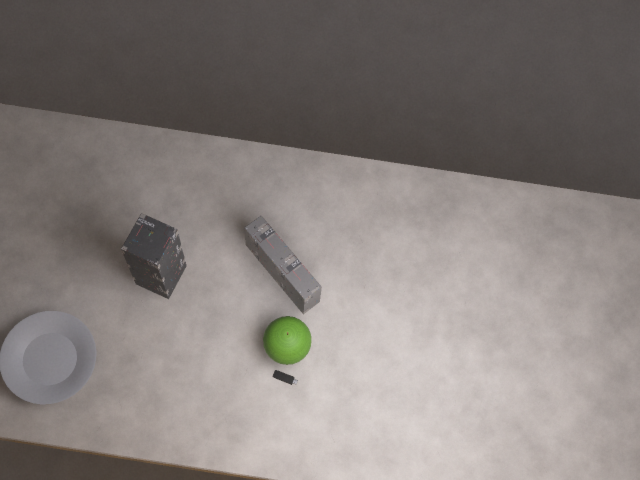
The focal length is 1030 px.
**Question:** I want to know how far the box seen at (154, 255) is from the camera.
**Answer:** 1.64 m

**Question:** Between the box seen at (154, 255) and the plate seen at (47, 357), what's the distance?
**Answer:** 0.29 m

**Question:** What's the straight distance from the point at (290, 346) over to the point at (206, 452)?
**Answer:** 0.23 m

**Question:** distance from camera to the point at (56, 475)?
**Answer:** 2.29 m

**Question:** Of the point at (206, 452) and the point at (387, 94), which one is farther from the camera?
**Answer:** the point at (387, 94)

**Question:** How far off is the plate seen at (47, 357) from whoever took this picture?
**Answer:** 1.75 m

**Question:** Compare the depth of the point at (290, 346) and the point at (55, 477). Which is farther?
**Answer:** the point at (55, 477)

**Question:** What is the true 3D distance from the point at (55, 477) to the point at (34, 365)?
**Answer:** 0.63 m

